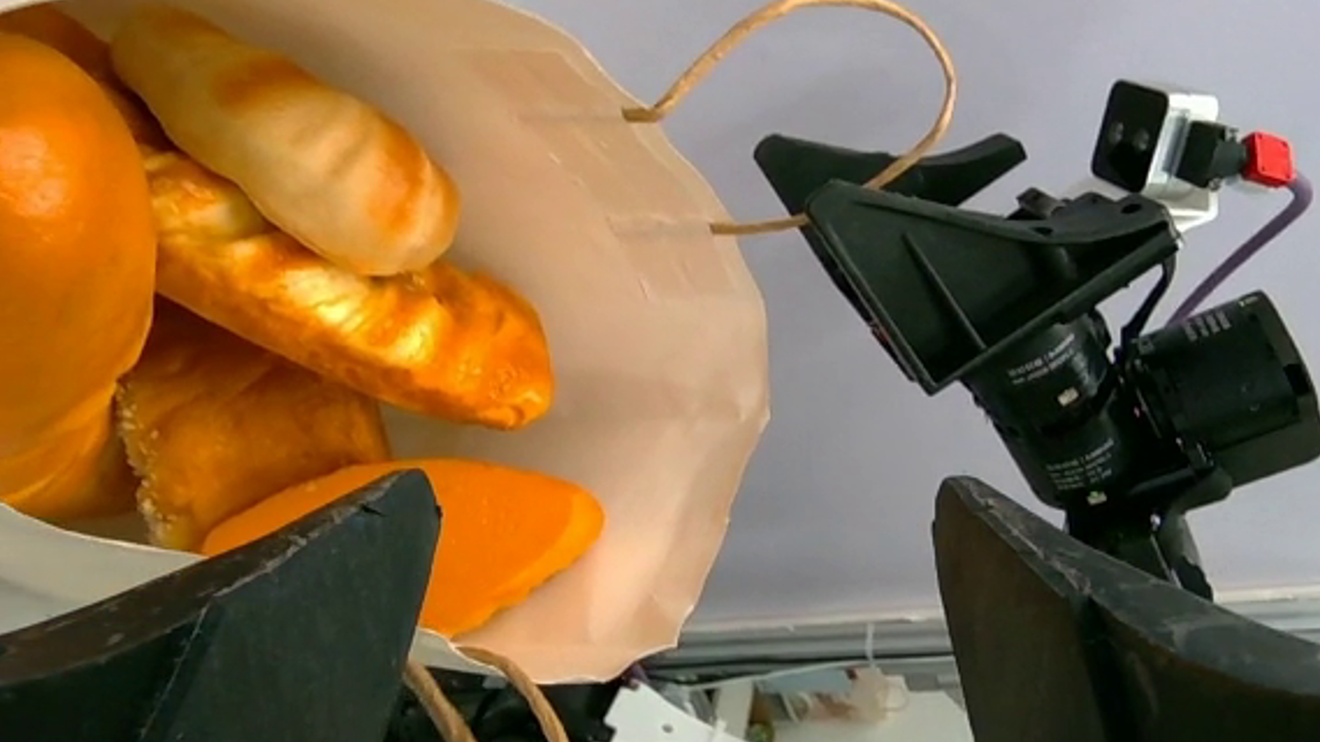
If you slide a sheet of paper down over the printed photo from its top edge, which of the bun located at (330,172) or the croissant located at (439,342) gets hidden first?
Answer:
The bun
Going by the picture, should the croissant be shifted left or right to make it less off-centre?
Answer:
Right
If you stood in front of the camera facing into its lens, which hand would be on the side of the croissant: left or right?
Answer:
Right
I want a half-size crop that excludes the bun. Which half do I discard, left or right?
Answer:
Left
